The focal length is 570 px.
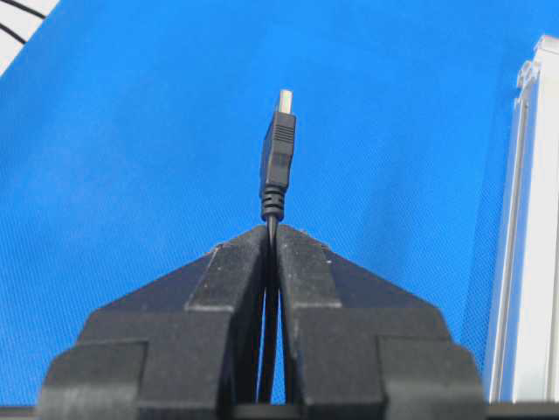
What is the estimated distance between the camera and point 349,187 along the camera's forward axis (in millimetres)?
256

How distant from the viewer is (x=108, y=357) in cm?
7.0

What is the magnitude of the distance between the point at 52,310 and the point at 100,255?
2.8 cm

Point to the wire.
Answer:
(277,157)

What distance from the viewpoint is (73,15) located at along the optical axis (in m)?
0.302

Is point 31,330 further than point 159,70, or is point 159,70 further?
point 159,70

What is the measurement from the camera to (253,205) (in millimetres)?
248

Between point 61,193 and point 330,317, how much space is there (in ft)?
0.640

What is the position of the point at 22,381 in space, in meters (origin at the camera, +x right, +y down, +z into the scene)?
(-0.092, 0.059, 0.205)

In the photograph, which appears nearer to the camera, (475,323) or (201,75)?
(475,323)

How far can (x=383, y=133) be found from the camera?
0.273 meters

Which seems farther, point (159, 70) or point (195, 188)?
point (159, 70)

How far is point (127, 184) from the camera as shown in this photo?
0.250m

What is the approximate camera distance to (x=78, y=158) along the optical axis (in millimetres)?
255

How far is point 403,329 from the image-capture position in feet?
0.252

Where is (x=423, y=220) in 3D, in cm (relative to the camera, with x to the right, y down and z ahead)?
(6.5, 0.1, 25.0)

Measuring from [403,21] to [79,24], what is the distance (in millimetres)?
175

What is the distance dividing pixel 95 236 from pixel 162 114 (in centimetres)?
7.0
